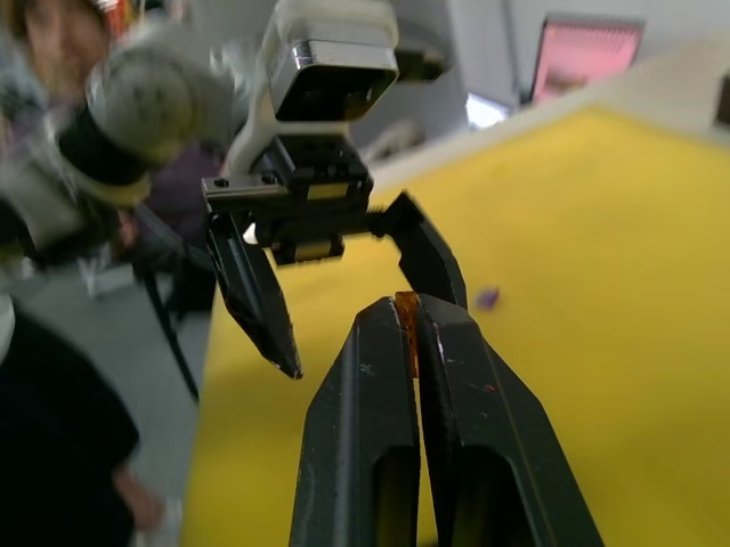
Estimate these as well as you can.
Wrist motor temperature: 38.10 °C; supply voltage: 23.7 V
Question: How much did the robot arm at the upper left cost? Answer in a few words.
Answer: Can't tell from the photo

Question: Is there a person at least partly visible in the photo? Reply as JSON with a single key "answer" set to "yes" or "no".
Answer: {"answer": "yes"}

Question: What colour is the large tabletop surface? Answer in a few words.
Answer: Yellow

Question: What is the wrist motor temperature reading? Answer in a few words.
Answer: 38.10 °C

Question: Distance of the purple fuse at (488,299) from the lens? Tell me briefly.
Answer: 364 mm from the camera.

